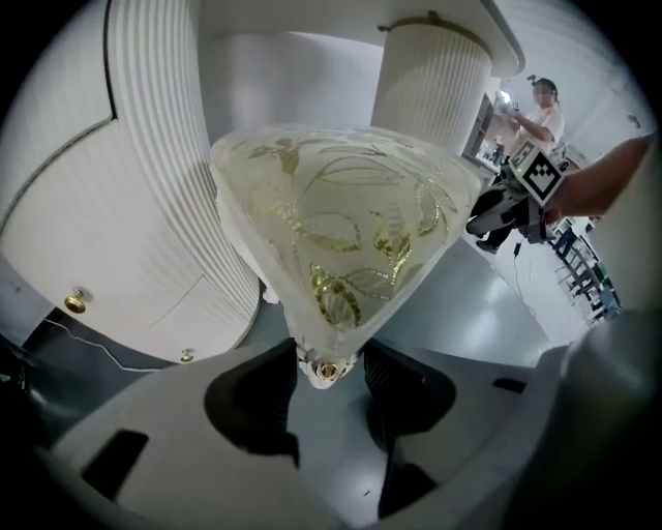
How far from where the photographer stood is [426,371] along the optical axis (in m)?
0.052
